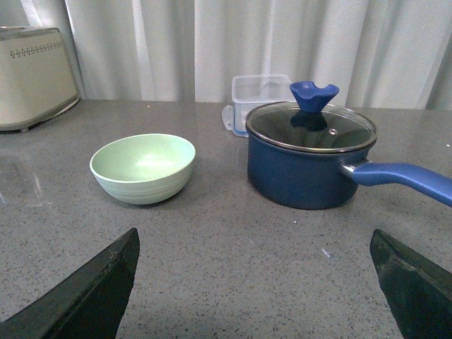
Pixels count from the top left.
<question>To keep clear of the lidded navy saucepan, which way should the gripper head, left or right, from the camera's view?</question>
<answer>left</answer>
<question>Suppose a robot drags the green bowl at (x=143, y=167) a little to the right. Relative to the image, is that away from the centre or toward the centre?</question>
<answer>toward the centre</answer>
